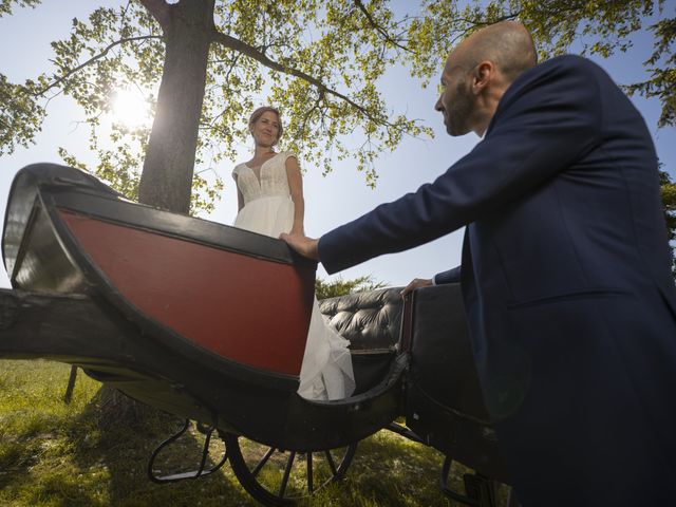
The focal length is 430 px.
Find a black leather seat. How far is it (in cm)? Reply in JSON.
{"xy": [368, 331], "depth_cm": 216.4}
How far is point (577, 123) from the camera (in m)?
0.833
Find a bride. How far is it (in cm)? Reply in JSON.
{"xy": [275, 219], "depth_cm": 191.8}
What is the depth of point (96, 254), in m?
0.904
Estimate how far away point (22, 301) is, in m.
0.815
